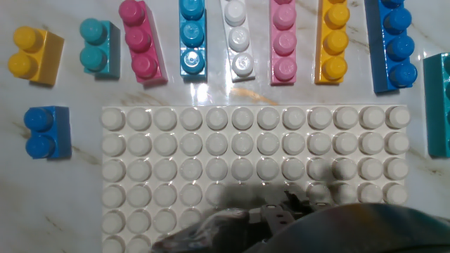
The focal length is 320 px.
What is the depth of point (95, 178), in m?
0.42
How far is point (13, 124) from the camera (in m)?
0.42
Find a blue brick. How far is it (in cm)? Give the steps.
Location: (394, 72)
Endpoints: (370, 46), (413, 42)
Size in the image = √((413 − 370)² + (46 − 42)²) = 43 px
True size ≈ 5.5 cm
Distance = focal length × true size ÷ size in the image = 320 × 5.5 ÷ 43 = 40.9 cm
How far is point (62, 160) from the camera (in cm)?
42.5
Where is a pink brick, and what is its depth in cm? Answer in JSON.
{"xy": [135, 13], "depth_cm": 36.8}
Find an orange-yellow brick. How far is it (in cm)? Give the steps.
Location: (33, 64)
Endpoints: (29, 80), (41, 29)
Size in the image = √((41 − 29)² + (80 − 29)²) = 52 px
True size ≈ 6.2 cm
Distance = focal length × true size ÷ size in the image = 320 × 6.2 ÷ 52 = 38.2 cm
